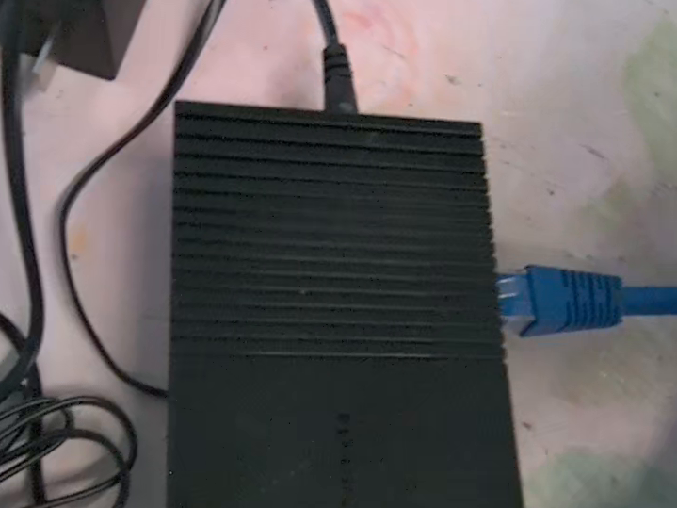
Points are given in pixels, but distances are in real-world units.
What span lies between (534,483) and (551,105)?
0.100m

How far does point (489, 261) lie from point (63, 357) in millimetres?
93

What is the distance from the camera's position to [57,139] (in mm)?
159

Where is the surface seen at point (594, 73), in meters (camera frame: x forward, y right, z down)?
(0.199, 0.072, -0.045)

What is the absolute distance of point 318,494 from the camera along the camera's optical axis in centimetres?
10.6

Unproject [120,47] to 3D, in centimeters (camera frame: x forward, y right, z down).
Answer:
(16.6, -5.5, -4.5)

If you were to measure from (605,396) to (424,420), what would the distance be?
0.063 m

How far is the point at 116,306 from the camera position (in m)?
0.142

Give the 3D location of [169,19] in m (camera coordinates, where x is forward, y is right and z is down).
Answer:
(0.180, -0.046, -0.055)

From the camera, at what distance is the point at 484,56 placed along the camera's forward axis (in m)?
0.194

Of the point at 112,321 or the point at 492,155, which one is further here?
the point at 492,155

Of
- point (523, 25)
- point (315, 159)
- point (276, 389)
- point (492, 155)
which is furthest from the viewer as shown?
point (523, 25)

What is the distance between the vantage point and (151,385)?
13.5cm

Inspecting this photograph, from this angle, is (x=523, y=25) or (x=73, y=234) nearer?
(x=73, y=234)

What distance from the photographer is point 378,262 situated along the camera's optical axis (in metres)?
0.127

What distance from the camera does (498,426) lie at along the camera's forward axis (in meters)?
0.119

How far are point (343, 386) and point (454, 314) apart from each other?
0.089 ft

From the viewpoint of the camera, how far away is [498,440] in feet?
0.386

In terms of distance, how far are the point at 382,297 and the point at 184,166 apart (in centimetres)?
4.6

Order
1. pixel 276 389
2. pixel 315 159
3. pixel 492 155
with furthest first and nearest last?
pixel 492 155 → pixel 315 159 → pixel 276 389

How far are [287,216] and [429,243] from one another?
2.9 cm

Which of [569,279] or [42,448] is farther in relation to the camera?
[569,279]

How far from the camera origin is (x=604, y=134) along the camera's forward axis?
19.0 centimetres
